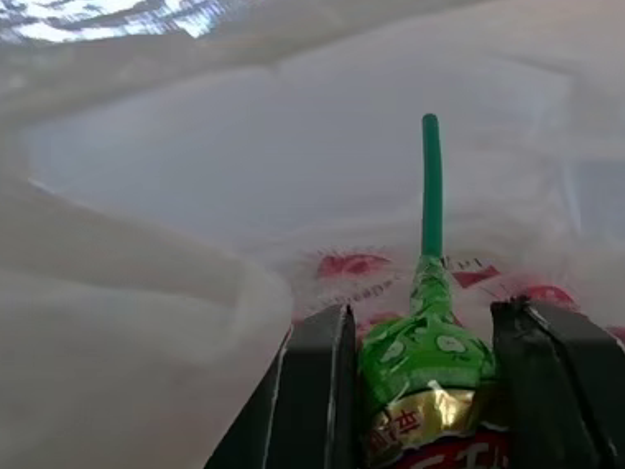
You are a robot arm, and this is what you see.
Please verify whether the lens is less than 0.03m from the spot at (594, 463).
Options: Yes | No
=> No
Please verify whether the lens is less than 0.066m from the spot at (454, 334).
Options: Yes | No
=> No
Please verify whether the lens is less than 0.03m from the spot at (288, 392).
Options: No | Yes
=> No
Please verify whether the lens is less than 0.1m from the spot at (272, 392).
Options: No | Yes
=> Yes
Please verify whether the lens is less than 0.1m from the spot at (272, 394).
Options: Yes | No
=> Yes
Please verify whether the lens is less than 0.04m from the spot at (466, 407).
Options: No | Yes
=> No
